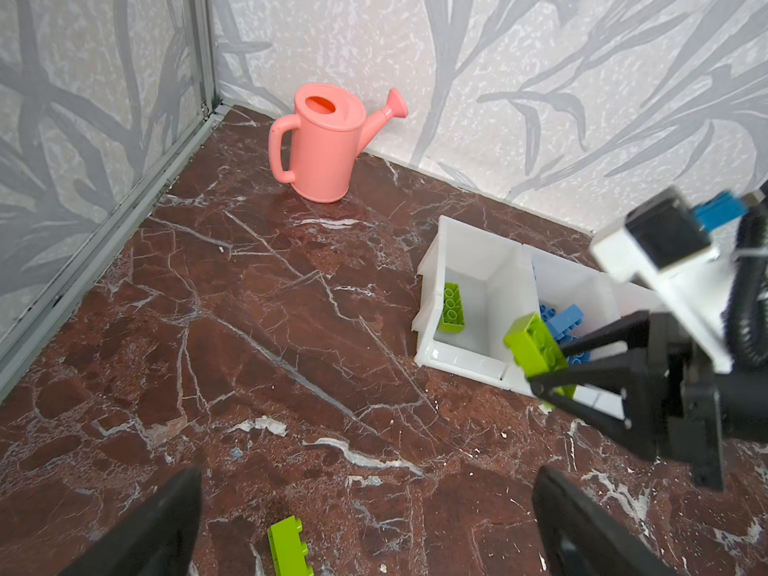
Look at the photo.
Would `dist(the lime green lego @ (529, 341)) < dist(the studs-up green brick @ (453, 314))` evaluate to true, with dist measured from the camera?

yes

Swinging the camera to the right, is the lime green lego @ (529, 341) lost from view earlier or later than the middle of the current shot?

later

